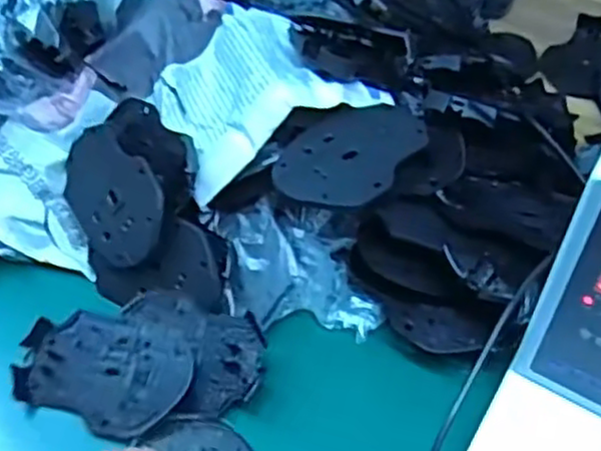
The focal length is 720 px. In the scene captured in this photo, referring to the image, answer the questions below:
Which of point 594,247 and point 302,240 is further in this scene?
point 302,240

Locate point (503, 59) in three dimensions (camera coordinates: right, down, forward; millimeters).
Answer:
(188, -154, 664)

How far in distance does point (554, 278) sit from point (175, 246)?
252 mm

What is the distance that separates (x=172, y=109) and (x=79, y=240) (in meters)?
0.12

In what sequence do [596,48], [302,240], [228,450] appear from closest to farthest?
[228,450]
[302,240]
[596,48]

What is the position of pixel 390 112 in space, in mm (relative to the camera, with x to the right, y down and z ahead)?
(62, -78, 501)

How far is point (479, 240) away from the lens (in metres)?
0.47

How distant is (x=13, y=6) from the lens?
1.774ft

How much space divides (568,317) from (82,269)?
34.7 cm

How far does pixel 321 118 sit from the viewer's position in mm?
502

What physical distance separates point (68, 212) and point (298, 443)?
24.7 centimetres

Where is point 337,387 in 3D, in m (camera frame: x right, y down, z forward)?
(0.025, 0.108, 0.485)

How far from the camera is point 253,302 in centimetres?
50.2

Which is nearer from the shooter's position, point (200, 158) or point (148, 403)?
point (148, 403)

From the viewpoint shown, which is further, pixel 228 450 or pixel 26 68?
pixel 26 68

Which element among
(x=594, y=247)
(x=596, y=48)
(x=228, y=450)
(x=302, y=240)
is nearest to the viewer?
(x=594, y=247)

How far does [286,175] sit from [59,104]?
0.679 feet

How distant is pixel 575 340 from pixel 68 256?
0.36m

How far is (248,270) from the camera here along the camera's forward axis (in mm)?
506

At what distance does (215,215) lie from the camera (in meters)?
0.53

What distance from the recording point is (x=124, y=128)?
543mm

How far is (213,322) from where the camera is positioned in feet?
1.60

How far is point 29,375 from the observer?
0.48m
